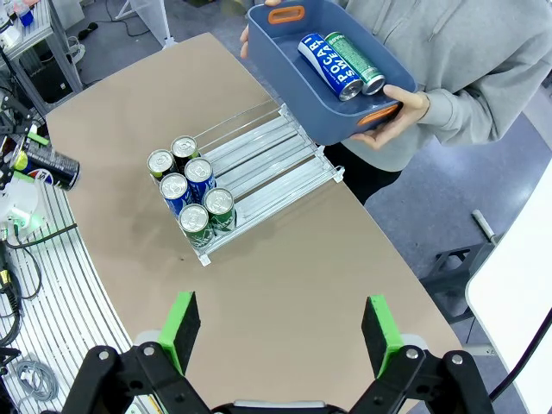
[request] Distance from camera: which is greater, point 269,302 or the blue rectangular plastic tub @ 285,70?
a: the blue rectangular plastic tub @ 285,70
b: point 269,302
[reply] b
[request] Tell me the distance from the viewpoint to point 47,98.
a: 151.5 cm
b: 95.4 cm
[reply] a
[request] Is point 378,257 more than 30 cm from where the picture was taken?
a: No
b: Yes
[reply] b
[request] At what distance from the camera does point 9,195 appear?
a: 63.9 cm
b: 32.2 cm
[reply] a
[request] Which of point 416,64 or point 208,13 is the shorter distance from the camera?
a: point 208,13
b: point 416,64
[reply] b
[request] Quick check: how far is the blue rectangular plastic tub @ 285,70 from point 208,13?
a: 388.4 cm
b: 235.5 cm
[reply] b
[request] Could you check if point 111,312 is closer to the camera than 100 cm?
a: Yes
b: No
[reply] a
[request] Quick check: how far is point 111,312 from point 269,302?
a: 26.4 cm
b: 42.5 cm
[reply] b
